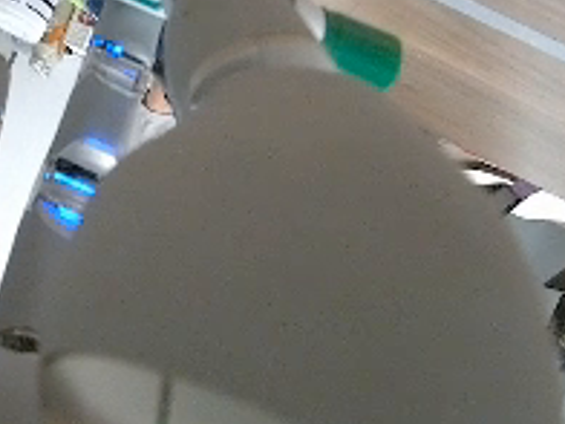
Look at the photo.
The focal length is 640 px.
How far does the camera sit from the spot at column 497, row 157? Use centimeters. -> around 72.0 centimeters
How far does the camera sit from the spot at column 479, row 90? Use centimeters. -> around 56.7 centimeters
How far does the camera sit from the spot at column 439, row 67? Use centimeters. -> around 54.7 centimeters
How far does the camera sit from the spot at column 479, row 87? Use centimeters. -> around 56.1 centimeters
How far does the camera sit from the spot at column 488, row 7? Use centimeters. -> around 43.2 centimeters
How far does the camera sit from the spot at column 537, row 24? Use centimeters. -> around 43.3 centimeters
